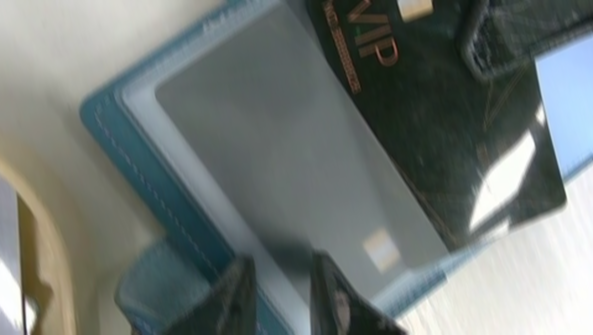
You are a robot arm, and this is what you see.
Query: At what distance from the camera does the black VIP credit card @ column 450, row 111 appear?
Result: Somewhere near 15.3 cm.
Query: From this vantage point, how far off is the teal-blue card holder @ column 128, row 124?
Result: Roughly 13.9 cm.
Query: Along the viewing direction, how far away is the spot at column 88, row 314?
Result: 11.6 cm.
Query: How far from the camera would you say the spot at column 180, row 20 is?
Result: Roughly 14.8 cm from the viewpoint.
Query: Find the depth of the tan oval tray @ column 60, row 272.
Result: Roughly 10.1 cm from the viewpoint.
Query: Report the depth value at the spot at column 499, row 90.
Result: I'd say 15.3 cm.
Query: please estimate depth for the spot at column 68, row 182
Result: It's 14.1 cm away.
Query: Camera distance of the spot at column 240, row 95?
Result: The camera is 14.4 cm from the spot at column 240, row 95.
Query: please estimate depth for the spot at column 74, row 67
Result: I'd estimate 14.2 cm.
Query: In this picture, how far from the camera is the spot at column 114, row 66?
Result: The spot at column 114, row 66 sits about 14.4 cm away.
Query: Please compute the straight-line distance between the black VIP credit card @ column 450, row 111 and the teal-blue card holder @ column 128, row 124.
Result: Just about 8.8 cm.
